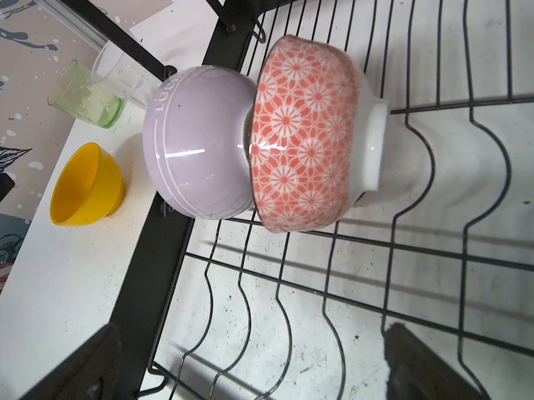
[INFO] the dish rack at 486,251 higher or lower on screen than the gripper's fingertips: higher
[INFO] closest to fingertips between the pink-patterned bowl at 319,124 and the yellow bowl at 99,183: the pink-patterned bowl
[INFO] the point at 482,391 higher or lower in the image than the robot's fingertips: lower
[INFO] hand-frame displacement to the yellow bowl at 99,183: left by 19.4 centimetres, down by 6.7 centimetres and forward by 24.8 centimetres
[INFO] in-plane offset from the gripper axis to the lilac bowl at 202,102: left by 3.0 centimetres and up by 5.3 centimetres
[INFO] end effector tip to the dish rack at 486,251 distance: 15.2 centimetres
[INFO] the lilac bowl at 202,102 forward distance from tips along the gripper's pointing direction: 11.6 centimetres
